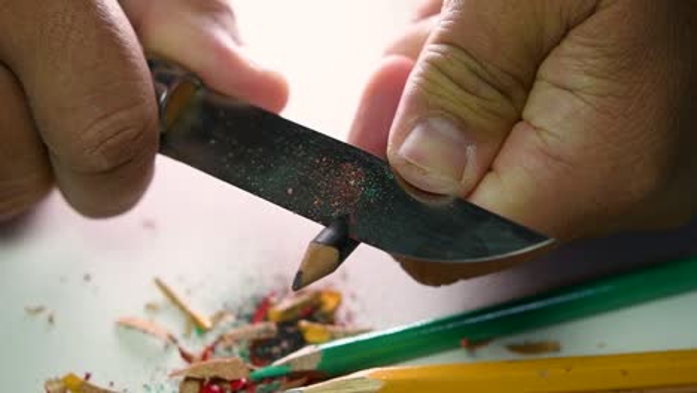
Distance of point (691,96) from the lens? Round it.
13 inches.
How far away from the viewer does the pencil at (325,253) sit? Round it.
12 inches.
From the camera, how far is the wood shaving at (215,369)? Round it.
13 inches.
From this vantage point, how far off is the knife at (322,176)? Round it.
12 inches.
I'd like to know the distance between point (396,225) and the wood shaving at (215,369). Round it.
2 inches.
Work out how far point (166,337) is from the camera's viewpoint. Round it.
14 inches.
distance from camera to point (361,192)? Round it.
12 inches.
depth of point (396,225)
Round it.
12 inches.
